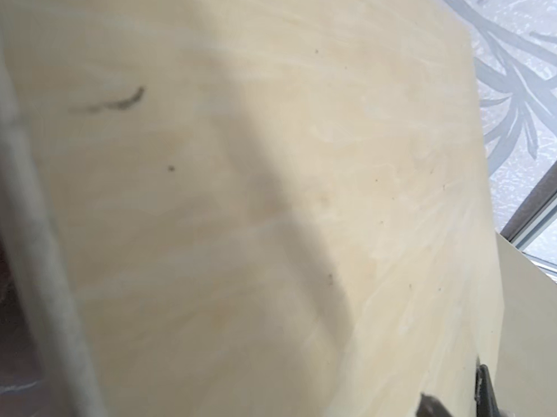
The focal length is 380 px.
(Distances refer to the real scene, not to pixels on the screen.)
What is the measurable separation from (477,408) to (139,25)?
0.973ft

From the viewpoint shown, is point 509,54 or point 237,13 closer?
point 237,13

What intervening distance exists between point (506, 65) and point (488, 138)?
6.15 inches

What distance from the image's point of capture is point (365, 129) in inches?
5.27

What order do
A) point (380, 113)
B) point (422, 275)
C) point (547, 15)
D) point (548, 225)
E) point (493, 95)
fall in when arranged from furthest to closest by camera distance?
point (548, 225)
point (493, 95)
point (547, 15)
point (422, 275)
point (380, 113)

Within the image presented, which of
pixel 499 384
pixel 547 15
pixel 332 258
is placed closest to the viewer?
pixel 332 258

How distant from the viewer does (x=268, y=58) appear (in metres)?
0.09

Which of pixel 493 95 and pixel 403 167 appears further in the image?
pixel 493 95

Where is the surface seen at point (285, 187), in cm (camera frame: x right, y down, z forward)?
(0.2, -0.5, 9.2)

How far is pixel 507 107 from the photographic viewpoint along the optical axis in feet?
2.08

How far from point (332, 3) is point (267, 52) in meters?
0.05

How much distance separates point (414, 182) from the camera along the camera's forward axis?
17.8 centimetres

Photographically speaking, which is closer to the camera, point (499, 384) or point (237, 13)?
point (237, 13)

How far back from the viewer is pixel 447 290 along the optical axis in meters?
0.22

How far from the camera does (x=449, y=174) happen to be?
0.800 ft

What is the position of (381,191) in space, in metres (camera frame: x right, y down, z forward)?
(0.040, -0.006, 0.142)

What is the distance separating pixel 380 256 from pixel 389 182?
0.03 metres

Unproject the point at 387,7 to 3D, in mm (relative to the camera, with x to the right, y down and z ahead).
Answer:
(49, -84, 165)

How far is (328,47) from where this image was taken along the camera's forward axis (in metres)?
0.12

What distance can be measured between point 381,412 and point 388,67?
128 millimetres

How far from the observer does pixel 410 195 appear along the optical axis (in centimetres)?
17.0

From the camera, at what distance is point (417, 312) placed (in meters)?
0.17

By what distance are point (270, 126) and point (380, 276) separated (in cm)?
7.4
